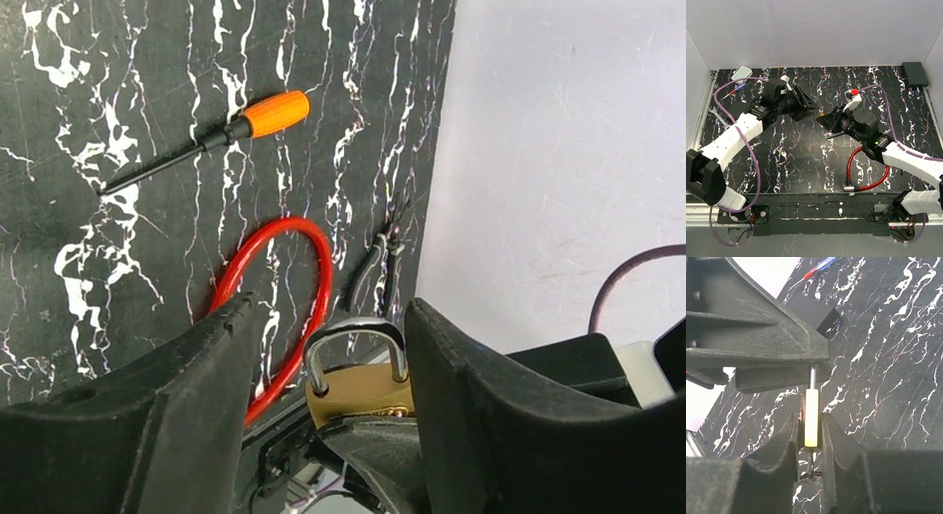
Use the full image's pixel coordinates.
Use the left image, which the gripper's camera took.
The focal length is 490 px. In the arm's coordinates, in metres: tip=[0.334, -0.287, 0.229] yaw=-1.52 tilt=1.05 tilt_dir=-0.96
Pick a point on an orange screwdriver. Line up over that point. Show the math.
Orange screwdriver: at (208, 144)
Spot straight below the gripper: (0, 190)
Offset right in the picture ≈ 0.133 m
Offset up in the picture ≈ 0.004 m
Picture right, in the arm's axes = (cos(yaw), sin(yaw)) = (cos(-1.52), sin(-1.52)) = (0.051, -0.999)
Picture up, in the arm's axes = (-sin(yaw), cos(yaw)) = (0.999, 0.051)
Move = offset right × picture right + offset up × picture up = 0.133 × (0.051, -0.999) + 0.004 × (0.999, 0.051) = (0.011, -0.133) m
Target = tip + move = (0.334, -0.287) + (0.011, -0.133) = (0.345, -0.420) m
Distance to move = √(0.011² + (-0.133)²) = 0.133 m
Lined up to begin with (within 0.02 m)? 0.133 ≥ 0.02, so no
